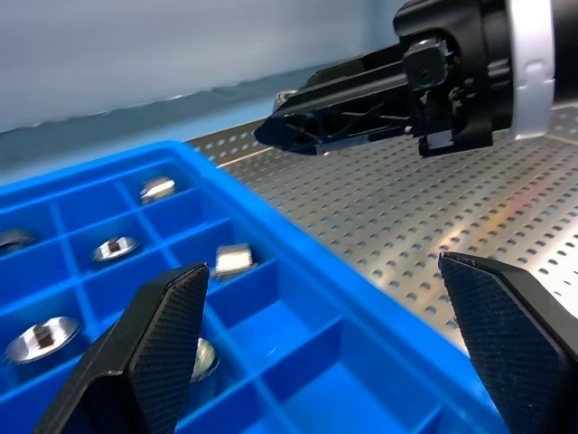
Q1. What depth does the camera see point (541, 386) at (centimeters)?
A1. 6.4

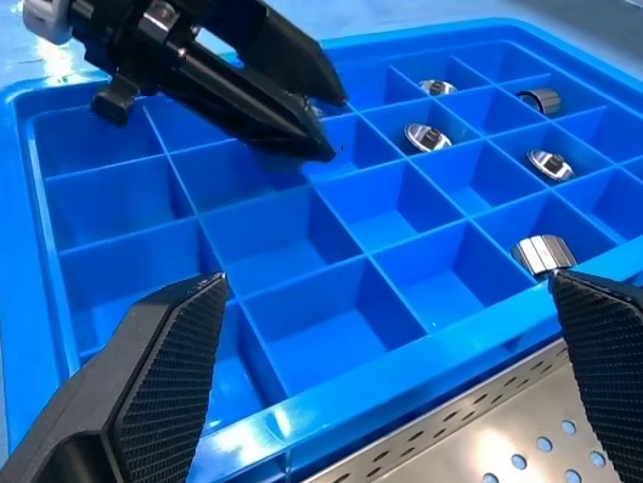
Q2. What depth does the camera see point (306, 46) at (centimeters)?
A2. 22.0

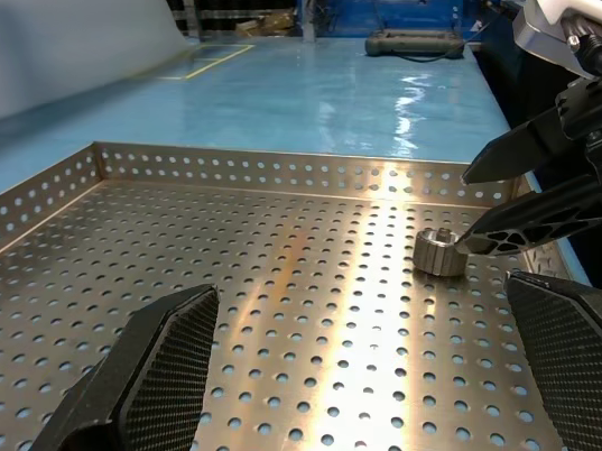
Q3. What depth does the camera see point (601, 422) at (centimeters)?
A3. 6.7

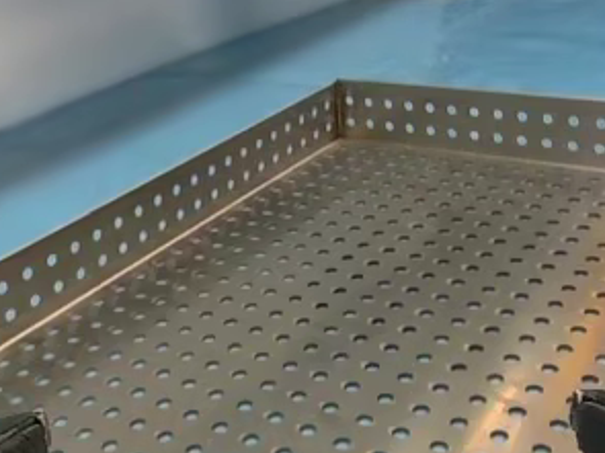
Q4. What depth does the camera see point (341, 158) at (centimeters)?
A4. 54.0

